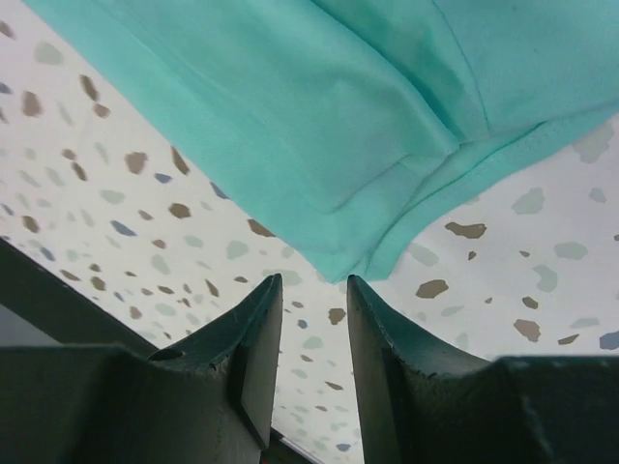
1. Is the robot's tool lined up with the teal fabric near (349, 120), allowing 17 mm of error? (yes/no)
No
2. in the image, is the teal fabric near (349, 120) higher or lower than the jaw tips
Higher
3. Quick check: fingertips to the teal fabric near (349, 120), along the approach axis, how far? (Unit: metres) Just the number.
0.059
